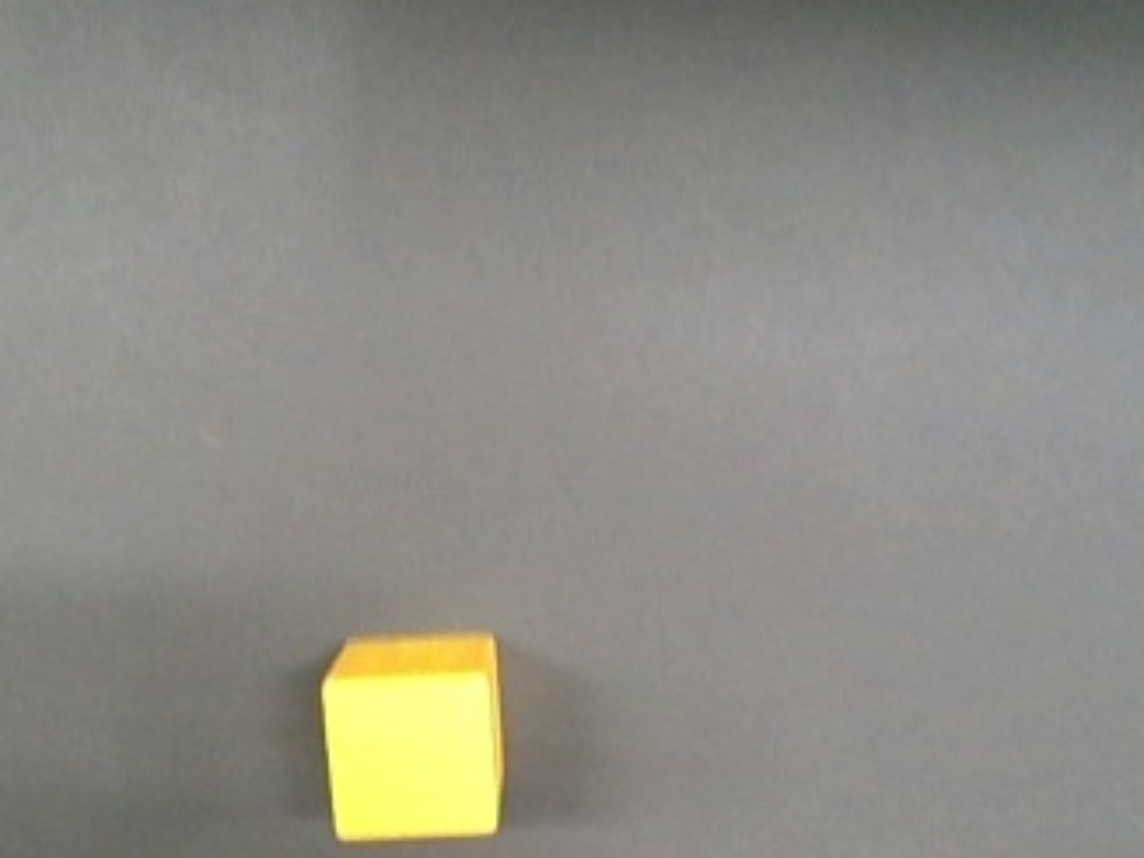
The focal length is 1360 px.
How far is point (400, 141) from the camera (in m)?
0.418
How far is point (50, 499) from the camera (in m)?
0.442
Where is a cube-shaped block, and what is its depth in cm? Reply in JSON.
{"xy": [411, 705], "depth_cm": 40.3}
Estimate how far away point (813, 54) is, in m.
0.411
